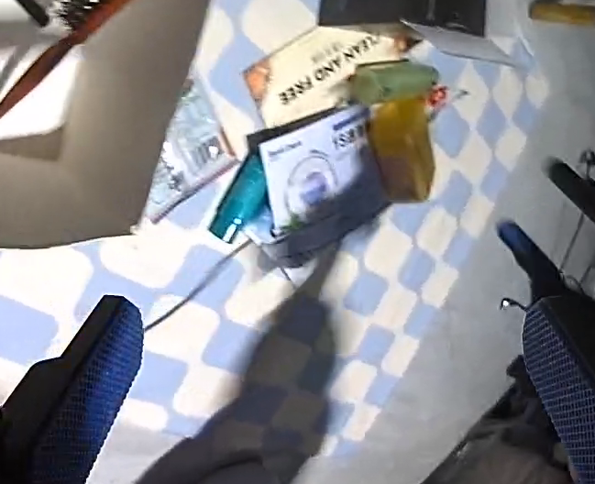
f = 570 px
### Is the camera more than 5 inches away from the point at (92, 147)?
Yes.

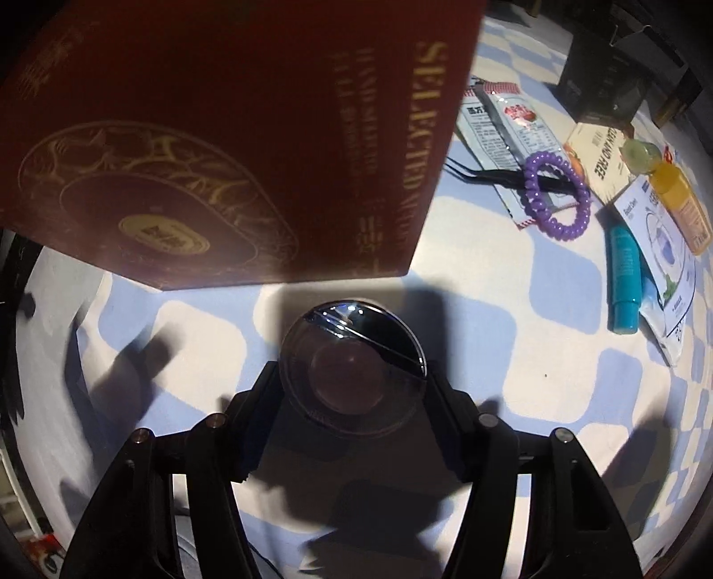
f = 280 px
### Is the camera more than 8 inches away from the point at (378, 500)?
No.

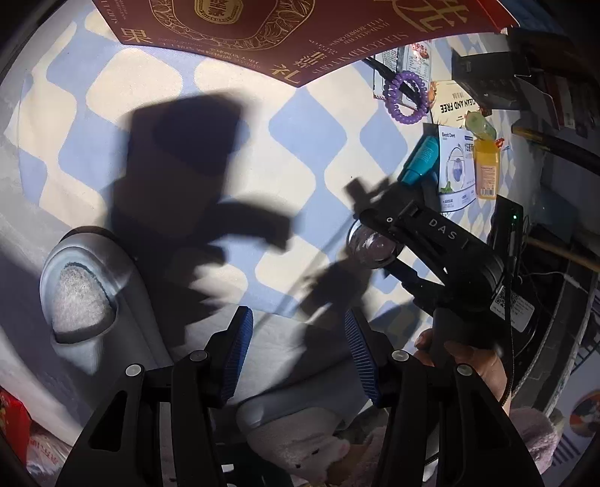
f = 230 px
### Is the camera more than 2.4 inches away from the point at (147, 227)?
Yes.

